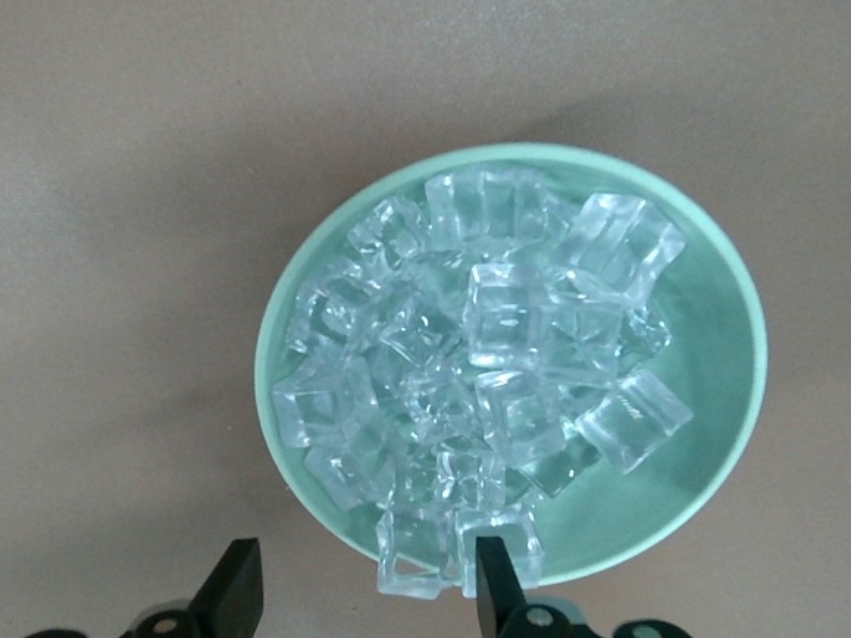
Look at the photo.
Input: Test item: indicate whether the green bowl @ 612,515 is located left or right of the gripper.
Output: Right
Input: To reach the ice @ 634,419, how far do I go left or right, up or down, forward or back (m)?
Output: Right: 0.078 m, up: 0.040 m and forward: 0.007 m
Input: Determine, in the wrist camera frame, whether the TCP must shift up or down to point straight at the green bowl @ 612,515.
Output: Up
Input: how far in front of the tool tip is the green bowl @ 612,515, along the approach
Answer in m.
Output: 0.008 m
